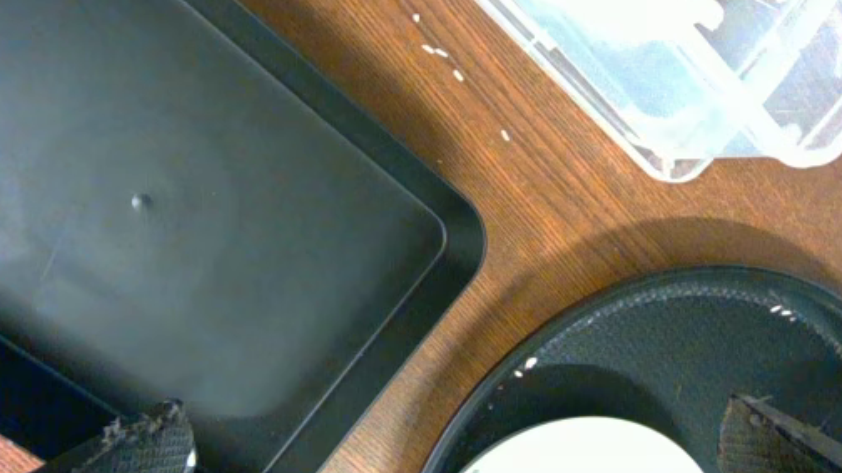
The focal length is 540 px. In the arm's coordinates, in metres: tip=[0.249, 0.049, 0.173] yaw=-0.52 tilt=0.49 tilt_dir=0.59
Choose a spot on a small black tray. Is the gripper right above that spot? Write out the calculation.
Small black tray: pixel (201, 248)
Where the gripper would land: (373, 294)
Offset right in the picture ~ -0.080 m
Offset up in the picture ~ 0.022 m
Picture right, in the arm's axes = (cos(yaw), sin(yaw)) = (cos(-0.52), sin(-0.52)) = (0.868, -0.497)
Picture up, in the arm's axes = (-sin(yaw), cos(yaw)) = (0.497, 0.868)
Move = offset right * picture right + offset up * picture up = -0.080 * (0.868, -0.497) + 0.022 * (0.497, 0.868) = (-0.059, 0.059) m
New position = tip + move = (0.249, 0.049) + (-0.059, 0.059) = (0.190, 0.108) m
Distance to move = sqrt((-0.059)**2 + 0.059**2) = 0.083 m
Lined up (within 0.02 m)? 0.083 >= 0.02, so no
